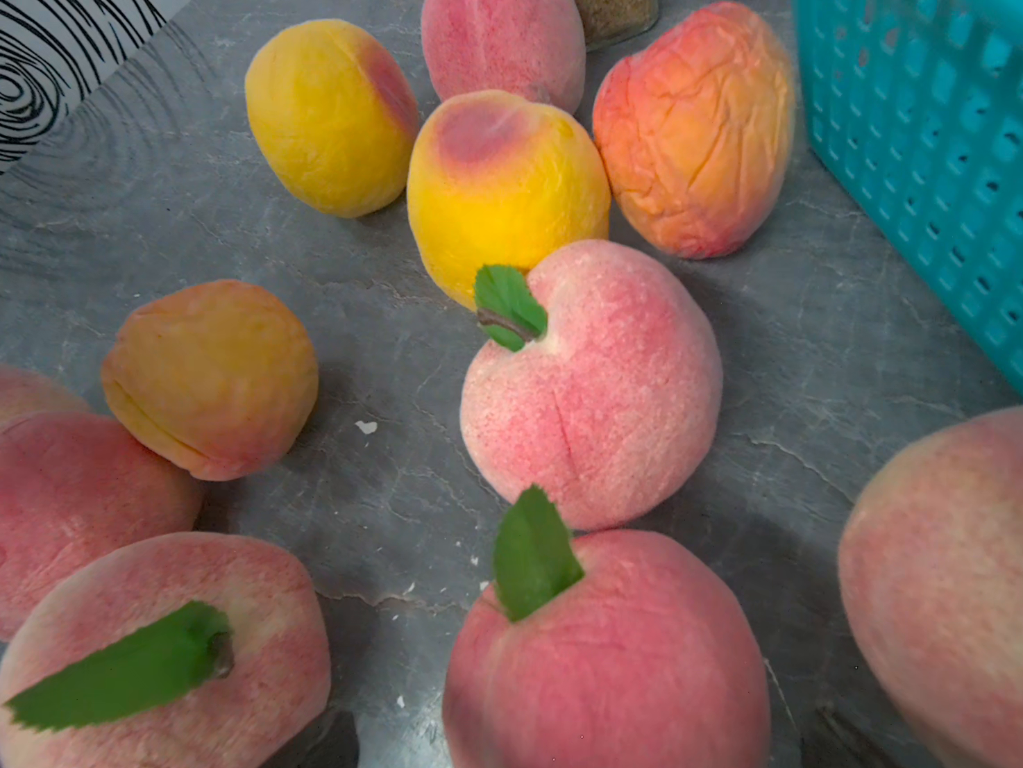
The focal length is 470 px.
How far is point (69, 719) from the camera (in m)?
0.09
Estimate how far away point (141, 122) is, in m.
0.37
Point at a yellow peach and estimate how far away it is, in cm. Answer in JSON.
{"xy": [332, 105], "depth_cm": 20.1}
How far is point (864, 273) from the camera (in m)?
0.18
